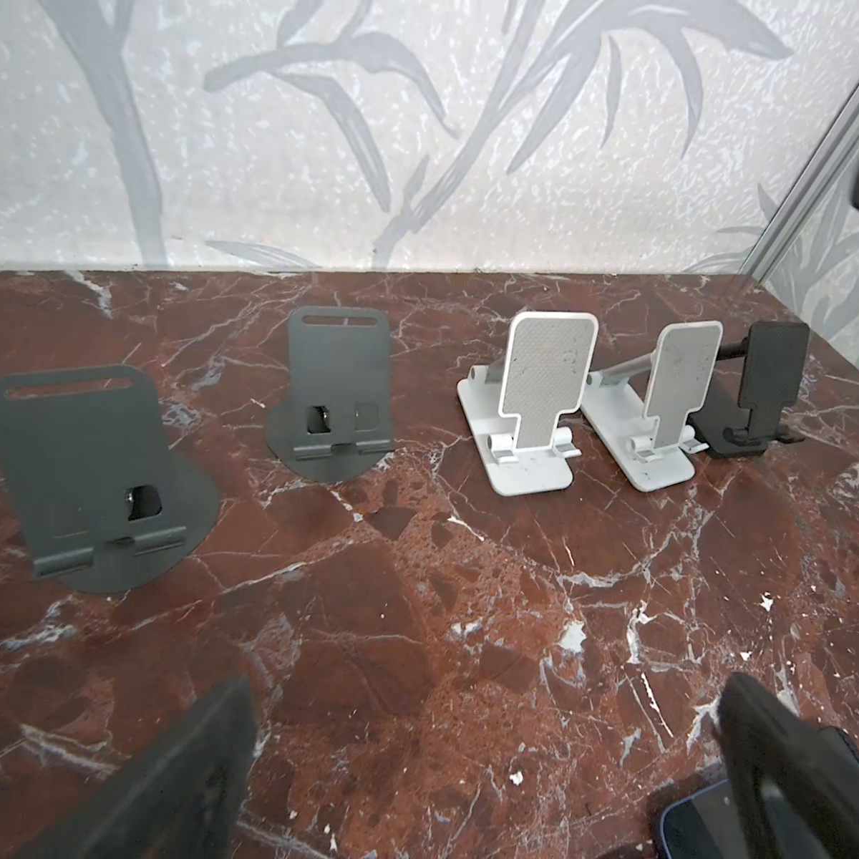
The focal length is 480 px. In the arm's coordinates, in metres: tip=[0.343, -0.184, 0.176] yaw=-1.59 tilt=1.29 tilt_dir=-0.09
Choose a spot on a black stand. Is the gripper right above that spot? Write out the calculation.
Black stand: pixel (779, 365)
Going straight down, the gripper lands at: (392, 842)
Error right in the picture ≈ 0.274 m
Error up in the picture ≈ 0.294 m
Picture right, in the arm's axes = (cos(yaw), sin(yaw)) = (cos(-1.59), sin(-1.59)) = (-0.019, -1.000)
Picture up, in the arm's axes = (-sin(yaw), cos(yaw)) = (1.000, -0.019)
Move = error right * picture right + error up * picture up = 0.274 * (-0.019, -1.000) + 0.294 * (1.000, -0.019) = (0.289, -0.280) m
New position = tip + move = (0.343, -0.184) + (0.289, -0.280) = (0.632, -0.464) m
Length of the move = sqrt(0.289^2 + (-0.280)^2) = 0.402 m
Lined up (within 0.02 m)? 0.402 >= 0.02, so no
